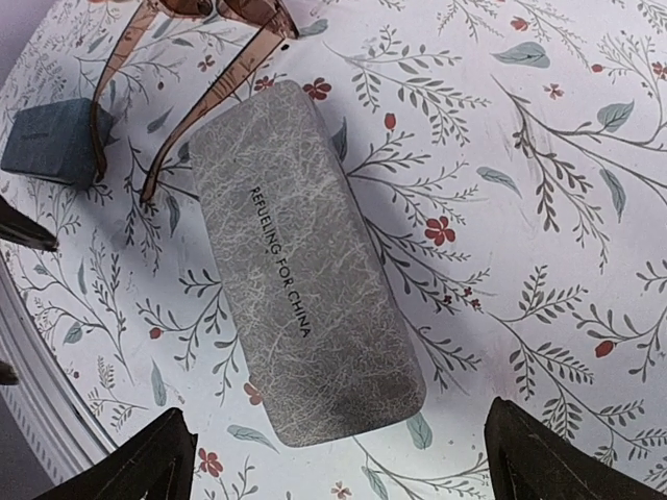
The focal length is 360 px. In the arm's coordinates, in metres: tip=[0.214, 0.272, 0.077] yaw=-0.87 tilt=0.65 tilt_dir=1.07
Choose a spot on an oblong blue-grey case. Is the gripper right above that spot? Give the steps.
Oblong blue-grey case: pixel (329, 351)
Going straight down, the gripper lands at: (363, 399)
Gap right in the image ≈ -0.012 m
Gap up in the image ≈ 0.020 m
Image right, in the arm's axes = (cos(yaw), sin(yaw)) = (cos(-0.87), sin(-0.87)) = (0.645, -0.764)
Image up, in the arm's axes = (-sin(yaw), cos(yaw)) = (0.764, 0.645)
Move = gap right · image right + gap up · image up = -0.012 · (0.645, -0.764) + 0.020 · (0.764, 0.645) = (0.008, 0.022) m
New position = tip + move = (0.214, 0.272) + (0.008, 0.022) = (0.222, 0.294) m
Distance to move = √(0.008² + 0.022²) = 0.023 m
Lined up (within 0.02 m)? 0.023 ≥ 0.02, so no
